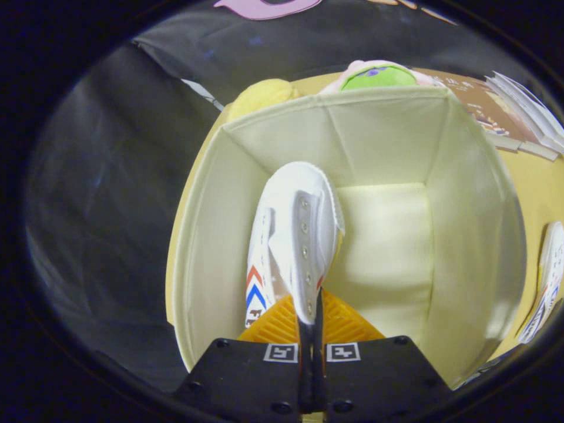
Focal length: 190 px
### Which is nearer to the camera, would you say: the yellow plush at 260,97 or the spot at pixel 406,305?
The spot at pixel 406,305.

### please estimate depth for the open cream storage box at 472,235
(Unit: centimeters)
Approximately 8.2 centimeters.

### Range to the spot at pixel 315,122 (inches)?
Approximately 5.3 inches.

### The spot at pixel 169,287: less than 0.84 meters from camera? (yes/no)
Yes.

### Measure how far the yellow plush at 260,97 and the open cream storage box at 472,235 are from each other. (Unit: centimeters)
Approximately 37.8 centimeters.

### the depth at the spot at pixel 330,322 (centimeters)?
Approximately 8.9 centimeters.

